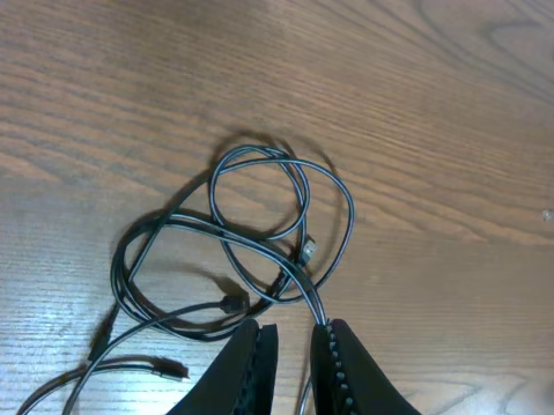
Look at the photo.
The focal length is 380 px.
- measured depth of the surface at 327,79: 0.356 m
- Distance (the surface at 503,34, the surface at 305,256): 0.368 m
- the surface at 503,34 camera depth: 0.440 m
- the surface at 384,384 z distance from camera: 0.063 m
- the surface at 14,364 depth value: 0.275 m
